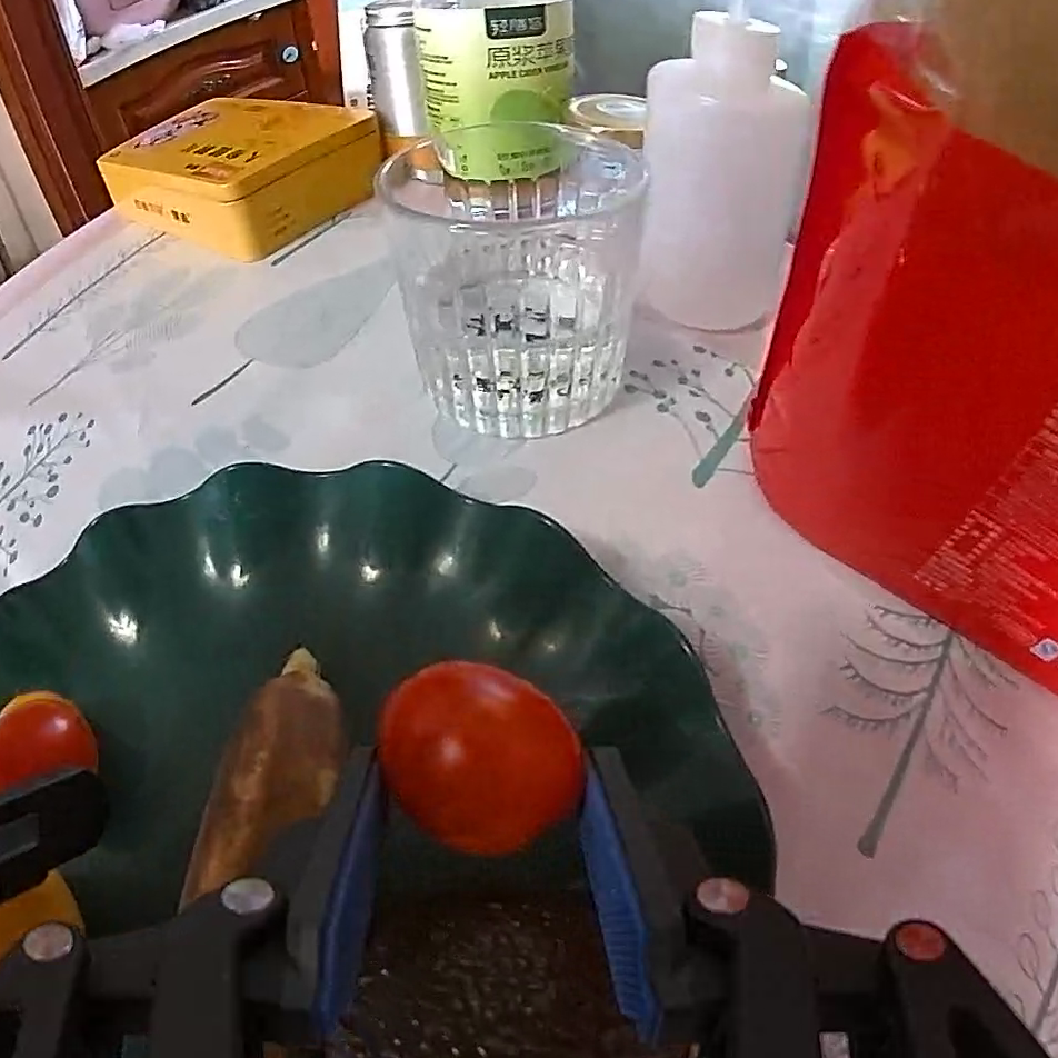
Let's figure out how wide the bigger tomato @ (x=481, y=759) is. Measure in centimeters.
Close to 3.2 cm.
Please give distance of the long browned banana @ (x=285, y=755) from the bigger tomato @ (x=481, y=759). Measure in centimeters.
That's roughly 4.1 cm.
